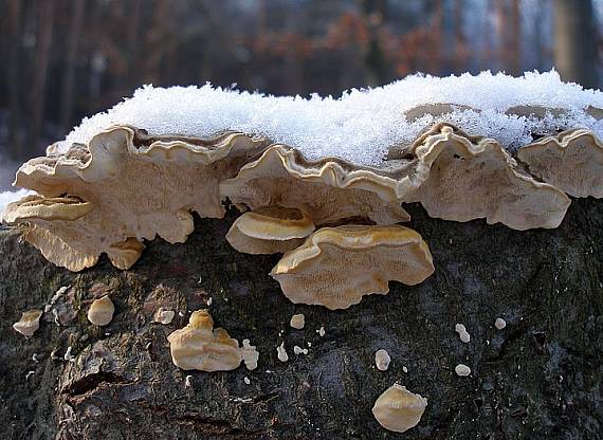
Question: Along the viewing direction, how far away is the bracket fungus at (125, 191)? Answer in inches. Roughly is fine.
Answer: 10 in

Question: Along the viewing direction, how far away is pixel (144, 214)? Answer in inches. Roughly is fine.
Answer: 11 in

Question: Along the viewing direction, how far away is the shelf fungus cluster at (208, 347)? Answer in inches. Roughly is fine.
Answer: 10 in

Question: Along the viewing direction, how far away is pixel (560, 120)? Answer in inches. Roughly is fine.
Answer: 10 in

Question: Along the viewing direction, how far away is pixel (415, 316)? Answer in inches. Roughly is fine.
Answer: 11 in

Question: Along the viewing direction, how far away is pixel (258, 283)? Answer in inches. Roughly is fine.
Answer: 11 in

